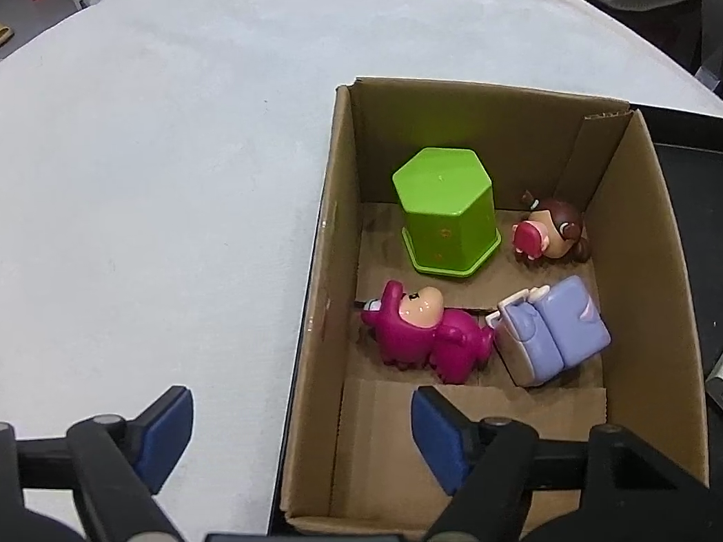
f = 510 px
If something is placed just right of the pink figurine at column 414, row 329 in the picture, is it on the side of the pink figurine that faces the brown toy? -> yes
Suppose the gripper picks items starting from the bottom of the frame and working up. Which of the brown toy or the pink figurine does it pick second? -> the brown toy
Is a rightward sweep from the image centre the one that risks meeting the brown toy? -> yes
